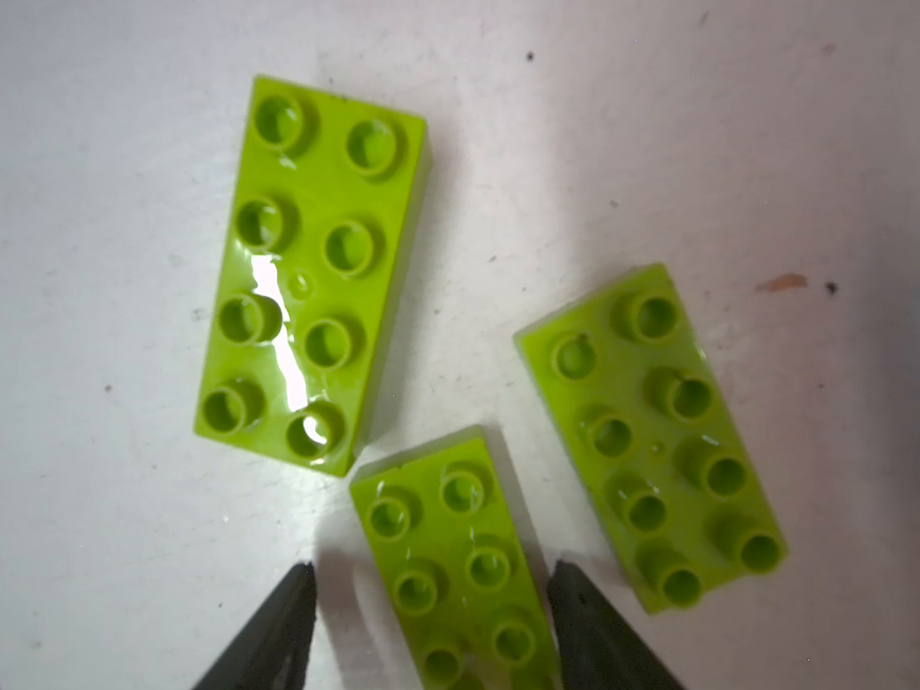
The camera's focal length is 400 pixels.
**Question:** Along the gripper's forward direction, how far do the fingertips have left to the green lego seen at x=615, y=358? I need it in millimetres. Number only.
**Answer:** 9

**Question:** Determine the vertical component, in the gripper camera image, of the green brick seen at x=427, y=498's offset from the gripper's pointing line. I need it in millimetres.
**Answer:** 24 up

**Question:** Work out how far left or right the green brick seen at x=427, y=498 is from the claw. I need it in millimetres.
**Answer:** 1 right

**Question:** to point at the green lego seen at x=615, y=358 how must the gripper move in left right and up down
I need it in millimetres.
**Answer:** 38 right, 51 up

